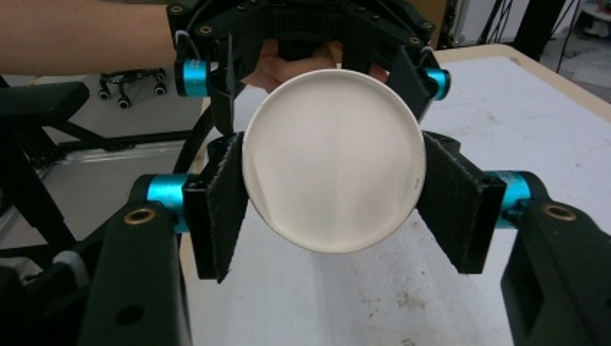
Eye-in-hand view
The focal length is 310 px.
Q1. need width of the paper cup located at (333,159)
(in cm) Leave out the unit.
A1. 5.5

